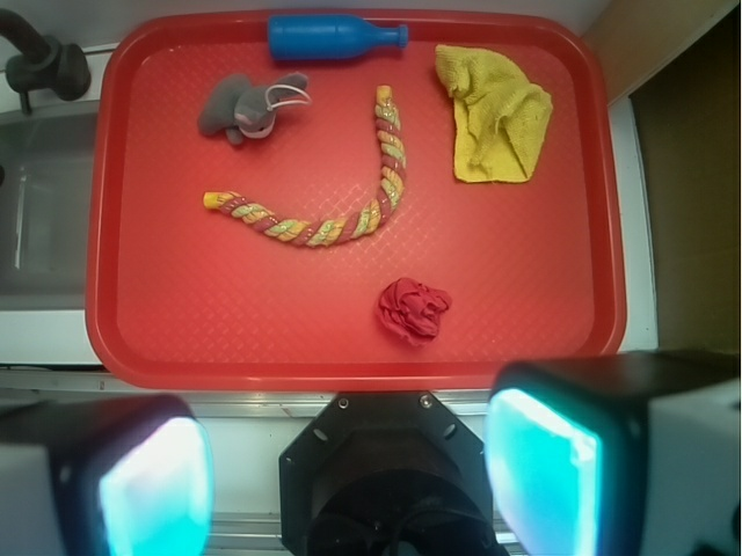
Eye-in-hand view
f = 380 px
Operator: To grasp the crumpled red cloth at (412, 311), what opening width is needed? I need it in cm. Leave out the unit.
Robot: 4.5
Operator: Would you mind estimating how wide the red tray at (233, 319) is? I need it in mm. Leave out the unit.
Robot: 251
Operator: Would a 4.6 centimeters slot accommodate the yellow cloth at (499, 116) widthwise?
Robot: No
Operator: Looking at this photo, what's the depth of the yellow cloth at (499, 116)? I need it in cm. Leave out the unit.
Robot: 27.1
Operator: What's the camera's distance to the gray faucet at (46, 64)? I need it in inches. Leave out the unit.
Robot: 10.9
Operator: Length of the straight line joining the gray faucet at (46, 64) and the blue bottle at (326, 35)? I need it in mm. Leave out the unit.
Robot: 227
